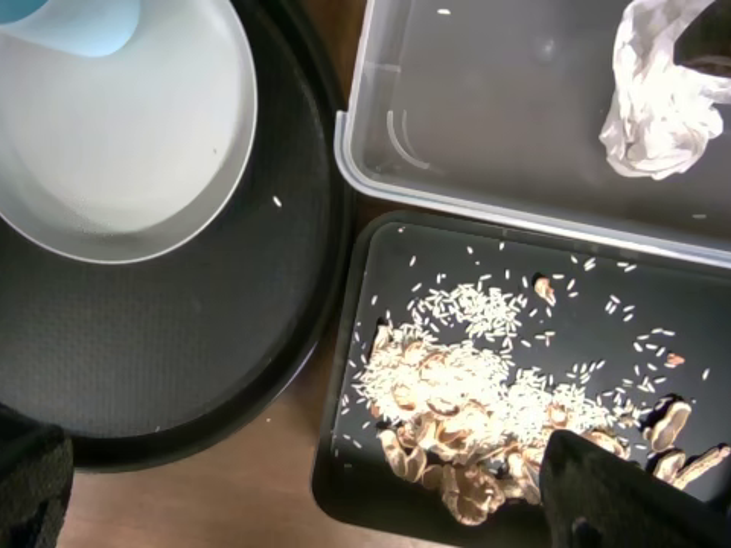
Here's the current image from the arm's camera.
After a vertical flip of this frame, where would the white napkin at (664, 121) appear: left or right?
right
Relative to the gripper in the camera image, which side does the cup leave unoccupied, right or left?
right
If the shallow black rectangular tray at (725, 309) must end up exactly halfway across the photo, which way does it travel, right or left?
left
